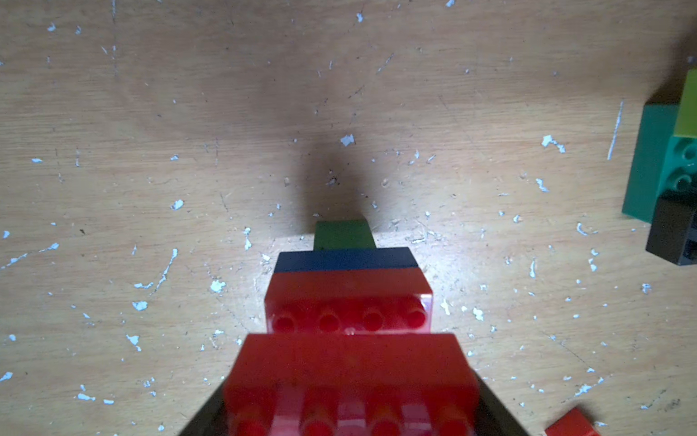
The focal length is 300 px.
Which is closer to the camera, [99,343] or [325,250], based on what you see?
[325,250]

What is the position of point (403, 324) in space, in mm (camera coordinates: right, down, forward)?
(20, 36, 112)

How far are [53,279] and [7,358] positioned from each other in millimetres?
67

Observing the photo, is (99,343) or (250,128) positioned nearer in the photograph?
(250,128)

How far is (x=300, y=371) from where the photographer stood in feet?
0.240

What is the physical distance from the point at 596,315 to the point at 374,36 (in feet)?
0.771

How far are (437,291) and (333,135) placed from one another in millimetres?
117

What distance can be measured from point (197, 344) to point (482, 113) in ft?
0.724

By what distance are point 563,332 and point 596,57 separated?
0.173 m

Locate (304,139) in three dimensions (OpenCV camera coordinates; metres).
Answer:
(-0.024, -0.040, 0.165)

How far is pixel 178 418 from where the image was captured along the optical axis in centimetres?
22.2

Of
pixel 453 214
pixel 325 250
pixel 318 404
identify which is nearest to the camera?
pixel 318 404

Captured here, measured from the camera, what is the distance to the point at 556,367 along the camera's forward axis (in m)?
0.237

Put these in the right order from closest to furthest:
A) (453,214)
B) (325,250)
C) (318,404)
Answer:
(318,404)
(325,250)
(453,214)

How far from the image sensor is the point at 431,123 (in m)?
0.168

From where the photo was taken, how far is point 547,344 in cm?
22.9

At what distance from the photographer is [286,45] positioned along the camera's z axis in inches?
5.86

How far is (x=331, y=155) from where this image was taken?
169mm

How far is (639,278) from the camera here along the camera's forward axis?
0.217m

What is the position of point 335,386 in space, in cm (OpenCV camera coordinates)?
(-0.3, 3.5, 7.0)

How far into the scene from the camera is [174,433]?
0.227 m

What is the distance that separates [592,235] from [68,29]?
1.024 feet

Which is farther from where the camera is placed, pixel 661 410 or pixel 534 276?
pixel 661 410
